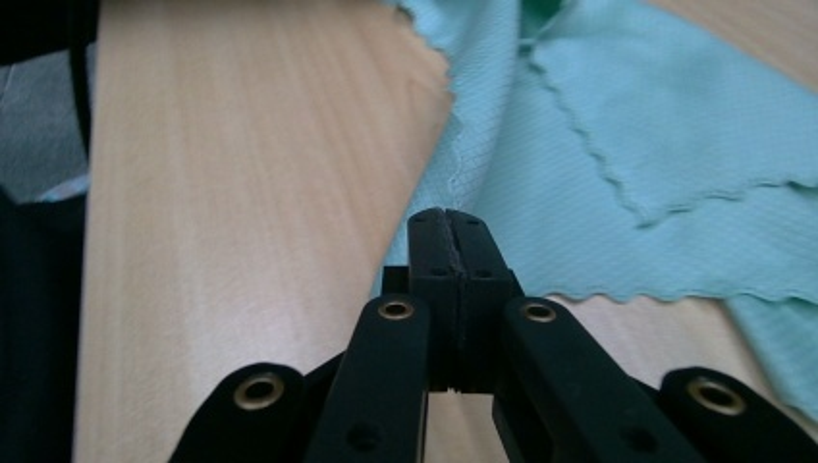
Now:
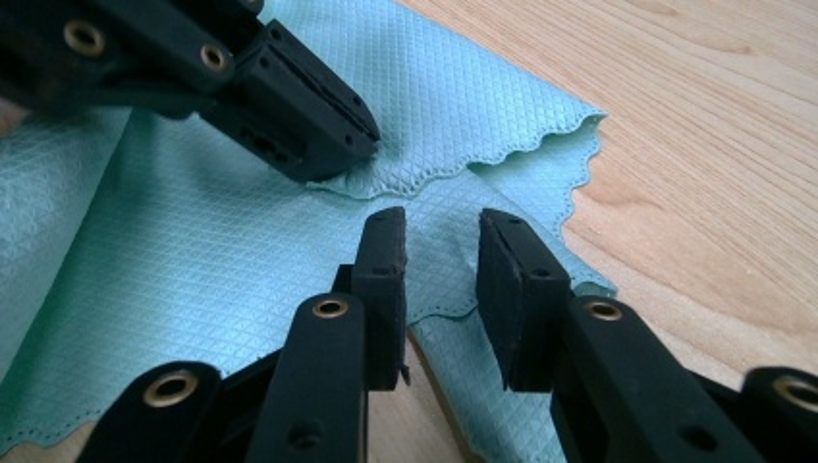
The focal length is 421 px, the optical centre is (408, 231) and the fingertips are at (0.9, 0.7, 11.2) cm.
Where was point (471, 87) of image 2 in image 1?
[786, 116]
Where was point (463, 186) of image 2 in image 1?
[785, 196]
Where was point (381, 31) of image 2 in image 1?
[695, 55]
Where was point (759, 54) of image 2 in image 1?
out of view
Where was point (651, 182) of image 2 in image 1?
out of view
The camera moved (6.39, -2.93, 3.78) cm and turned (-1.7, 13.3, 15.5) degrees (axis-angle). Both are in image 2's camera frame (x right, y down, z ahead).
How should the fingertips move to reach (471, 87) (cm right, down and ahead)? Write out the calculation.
In image 1: (786, 116)
Lens distortion: small
With the camera's turn undone = (786, 116) rotated by (1.7, -13.3, -15.5) degrees = (604, 48)
Parallax in x = 604 - 471 = 133 px
Pixels from centre = 604 - 408 = 196 px
Depth = (focal length * move right - pixels from centre * move ahead) / parallax = (421 * 6.39 - 196 * 3.78) / 133 = (2690.19 - 740.88) / 133 = 1949.31 / 133 = 14.7 cm
Right of the camera = (x - centre x) * depth / focal length = (471 - 408) * 14.7 / 421 = 2.2 cm
Down from the camera = (y - centre y) * depth / focal length = (87 - 231) * 14.7 / 421 = -5.0 cm
Offset = (right, down, depth) - fingertips = (2.2, -5.0, 14.7) - (0.9, 0.7, 11.2) = (1.3, -5.7, 3.5) cm
Is that point where the fingertips would close? no
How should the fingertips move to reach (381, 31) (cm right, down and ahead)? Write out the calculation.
In image 1: (695, 55)
Lens distortion: small
With the camera's turn undone = (695, 55) rotated by (1.7, -13.3, -15.5) degrees = (522, 8)
Parallax in x = 522 - 381 = 141 px
Pixels from centre = 522 - 408 = 114 px
Depth = (focal length * move right - pixels from centre * move ahead) / parallax = (421 * 6.39 - 114 * 3.78) / 141 = (2690.19 - 430.92) / 141 = 2259.27 / 141 = 16.0 cm
Right of the camera = (x - centre x) * depth / focal length = (381 - 408) * 16.0 / 421 = -1.0 cm
Down from the camera = (y - centre y) * depth / focal length = (31 - 231) * 16.0 / 421 = -7.6 cm
Offset = (right, down, depth) - fingertips = (-1.0, -7.6, 16.0) - (0.9, 0.7, 11.2) = (-1.9, -8.3, 4.8) cm
Is that point where the fingertips would close? no
